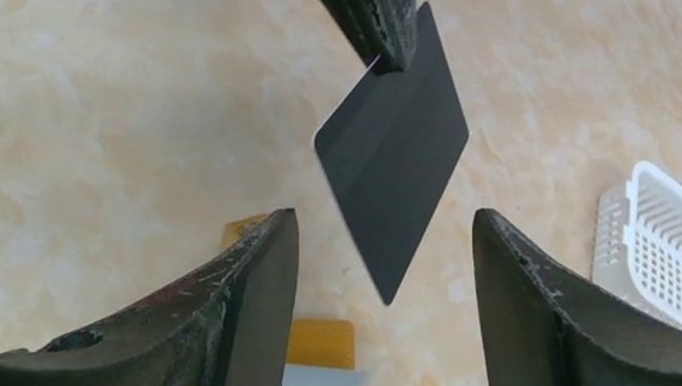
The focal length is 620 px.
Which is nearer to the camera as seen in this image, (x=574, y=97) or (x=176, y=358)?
(x=176, y=358)

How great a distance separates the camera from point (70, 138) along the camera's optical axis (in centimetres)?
26.8

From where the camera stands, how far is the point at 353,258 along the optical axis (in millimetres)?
318

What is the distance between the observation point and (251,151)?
0.308m

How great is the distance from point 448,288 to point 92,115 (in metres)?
0.200

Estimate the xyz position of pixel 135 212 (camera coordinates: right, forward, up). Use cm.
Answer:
(-8.7, 27.2, -0.8)

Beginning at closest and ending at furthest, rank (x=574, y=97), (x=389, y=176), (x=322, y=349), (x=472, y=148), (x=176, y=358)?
(x=176, y=358) < (x=389, y=176) < (x=322, y=349) < (x=472, y=148) < (x=574, y=97)

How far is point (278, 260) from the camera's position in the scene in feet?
0.403

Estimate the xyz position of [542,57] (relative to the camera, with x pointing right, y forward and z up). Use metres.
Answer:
(0.157, 0.458, 0.105)

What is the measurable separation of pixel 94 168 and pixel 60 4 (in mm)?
79

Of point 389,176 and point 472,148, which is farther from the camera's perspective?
point 472,148

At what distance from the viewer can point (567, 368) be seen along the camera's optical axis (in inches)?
2.76

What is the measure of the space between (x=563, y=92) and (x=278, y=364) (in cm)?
39.6

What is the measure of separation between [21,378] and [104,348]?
30 mm

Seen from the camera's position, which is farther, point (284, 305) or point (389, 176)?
point (389, 176)

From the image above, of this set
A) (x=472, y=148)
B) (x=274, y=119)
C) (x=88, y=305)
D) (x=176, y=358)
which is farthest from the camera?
(x=472, y=148)

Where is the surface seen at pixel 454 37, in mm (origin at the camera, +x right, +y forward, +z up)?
(79, 413, 107)

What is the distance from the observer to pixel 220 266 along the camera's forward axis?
110 mm

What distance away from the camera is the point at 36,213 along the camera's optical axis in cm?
25.4

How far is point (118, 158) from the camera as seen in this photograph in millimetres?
276

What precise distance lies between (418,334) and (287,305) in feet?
0.662

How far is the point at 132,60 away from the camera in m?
0.292

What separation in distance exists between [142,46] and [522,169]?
0.814ft
